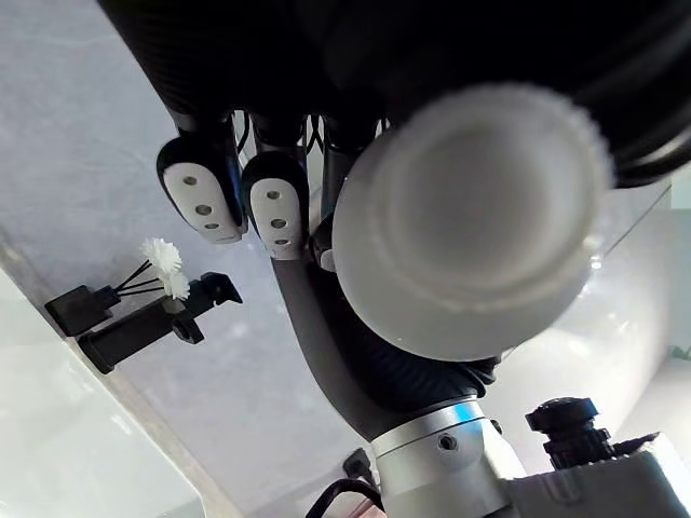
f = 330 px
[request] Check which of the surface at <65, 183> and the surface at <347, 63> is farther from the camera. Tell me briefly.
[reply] The surface at <65, 183> is the more distant one.
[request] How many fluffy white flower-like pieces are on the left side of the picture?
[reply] There are two fluffy white pieces.
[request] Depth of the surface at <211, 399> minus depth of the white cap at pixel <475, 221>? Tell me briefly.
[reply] Around 403 mm, I think.
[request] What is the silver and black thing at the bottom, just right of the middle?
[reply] It looks like the silver wrist of a black robotic hand.
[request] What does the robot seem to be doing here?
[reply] Holding a round white object
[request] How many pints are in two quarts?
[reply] Four pints
